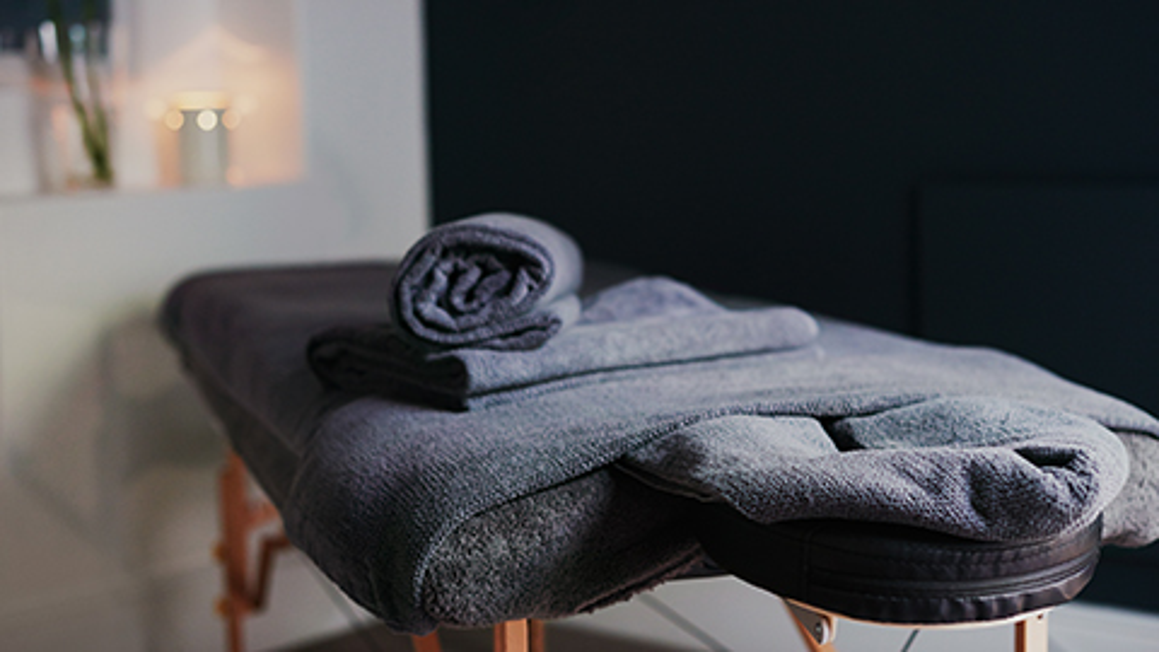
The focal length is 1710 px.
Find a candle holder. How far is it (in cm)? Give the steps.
Position in the image: (199, 138)
Endpoints: (194, 184), (204, 92)
Apparent span = √((204 - 194)² + (184 - 92)²) = 93 px
True span ≈ 14.5 cm
Depth = focal length · true span / apparent span = 1710 · 14.5 / 93 = 266.6 cm
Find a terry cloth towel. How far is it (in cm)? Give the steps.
Position in the image: (566, 356)
Endpoints: (319, 375), (812, 317)
Apparent span = √((812 - 319)² + (375 - 317)²) = 496 px
True span ≈ 48.8 cm
Depth = focal length · true span / apparent span = 1710 · 48.8 / 496 = 168.2 cm
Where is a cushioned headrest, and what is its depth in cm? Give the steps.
Position in the image: (897, 568)
Endpoints: (708, 554), (1085, 583)
Apparent span = √((1085 - 708)² + (583 - 554)²) = 378 px
True span ≈ 28.6 cm
Depth = focal length · true span / apparent span = 1710 · 28.6 / 378 = 129.4 cm
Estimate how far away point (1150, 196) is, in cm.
216.0
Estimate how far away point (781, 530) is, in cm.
132.0
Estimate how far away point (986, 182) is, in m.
2.30
